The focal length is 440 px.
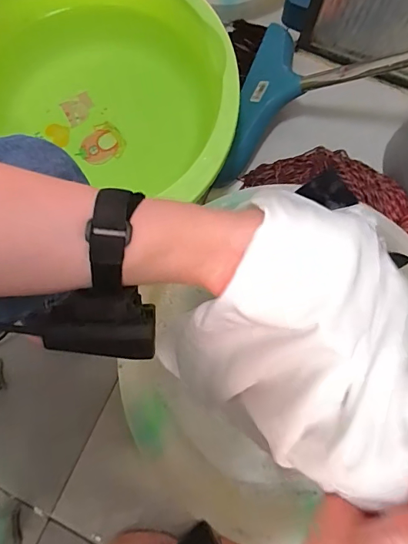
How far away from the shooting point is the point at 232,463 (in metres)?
0.634

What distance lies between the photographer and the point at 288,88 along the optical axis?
2.247ft

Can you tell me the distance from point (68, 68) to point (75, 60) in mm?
19

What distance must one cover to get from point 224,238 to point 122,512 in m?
0.585

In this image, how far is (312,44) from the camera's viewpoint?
0.769 meters

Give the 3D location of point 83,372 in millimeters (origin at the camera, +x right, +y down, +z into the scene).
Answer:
(-193, 150, 730)

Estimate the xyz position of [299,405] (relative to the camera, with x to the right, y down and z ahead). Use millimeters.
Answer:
(60, 80, 297)

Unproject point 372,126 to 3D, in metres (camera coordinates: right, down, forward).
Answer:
(0.312, -0.274, 0.780)

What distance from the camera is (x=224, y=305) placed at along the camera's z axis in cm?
29.1

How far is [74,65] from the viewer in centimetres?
72.9

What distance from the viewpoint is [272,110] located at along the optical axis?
27.90 inches

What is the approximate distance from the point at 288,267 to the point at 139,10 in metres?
0.607

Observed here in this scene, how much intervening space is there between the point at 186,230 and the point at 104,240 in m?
0.051

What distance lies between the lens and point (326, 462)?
28.4cm

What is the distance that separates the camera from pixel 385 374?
279 mm

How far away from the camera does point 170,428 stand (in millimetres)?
654

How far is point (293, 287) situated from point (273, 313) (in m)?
0.021
